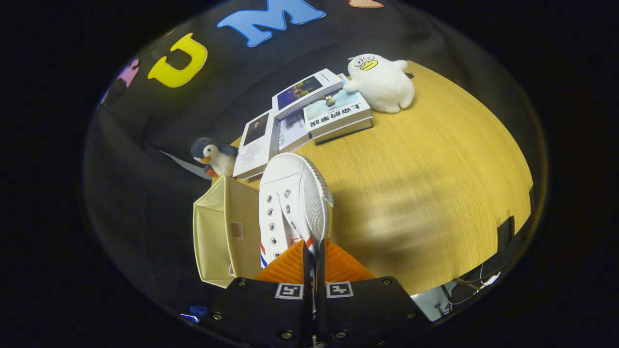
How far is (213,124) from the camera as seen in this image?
2.267ft

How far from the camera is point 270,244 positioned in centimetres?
15.3

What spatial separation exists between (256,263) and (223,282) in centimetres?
17.7

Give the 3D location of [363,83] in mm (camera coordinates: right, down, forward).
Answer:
(121, -270, 306)

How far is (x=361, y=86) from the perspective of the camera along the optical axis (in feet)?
1.043

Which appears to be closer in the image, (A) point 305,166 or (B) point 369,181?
(A) point 305,166

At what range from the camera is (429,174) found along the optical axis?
266 mm

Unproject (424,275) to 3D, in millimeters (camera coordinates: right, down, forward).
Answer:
(223, 220, 201)

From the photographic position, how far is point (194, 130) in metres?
0.682

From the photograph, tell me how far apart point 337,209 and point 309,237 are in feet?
0.732

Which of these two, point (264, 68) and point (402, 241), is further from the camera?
point (264, 68)

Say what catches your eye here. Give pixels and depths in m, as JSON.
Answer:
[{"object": "open box", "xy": [220, 232], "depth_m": 0.389}, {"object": "white shoe", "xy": [292, 203], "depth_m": 0.151}]

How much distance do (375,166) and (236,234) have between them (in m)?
0.322

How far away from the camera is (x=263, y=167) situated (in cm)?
42.3

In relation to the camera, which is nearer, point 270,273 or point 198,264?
point 270,273

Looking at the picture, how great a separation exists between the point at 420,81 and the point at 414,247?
56.9 cm

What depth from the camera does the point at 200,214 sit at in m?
0.364

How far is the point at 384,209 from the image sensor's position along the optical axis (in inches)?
11.62
